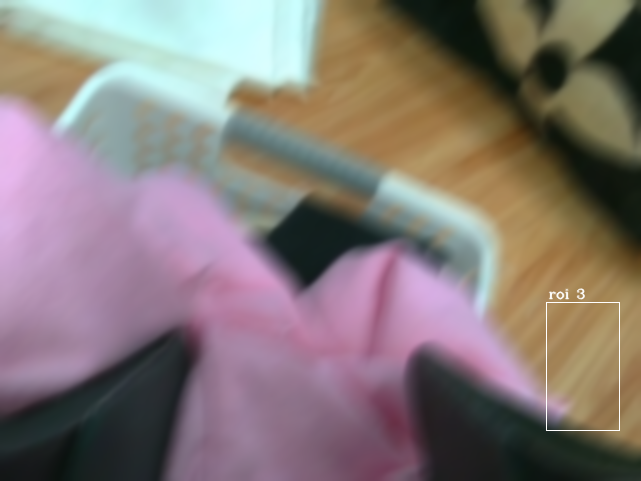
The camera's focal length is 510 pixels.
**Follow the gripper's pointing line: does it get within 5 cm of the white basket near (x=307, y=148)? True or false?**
True

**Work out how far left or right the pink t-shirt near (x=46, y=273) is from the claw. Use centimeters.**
Left: 5.0 cm

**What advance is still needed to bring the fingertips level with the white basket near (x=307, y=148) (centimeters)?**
13.1 cm

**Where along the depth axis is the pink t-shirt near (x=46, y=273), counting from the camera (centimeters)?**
10.2 cm

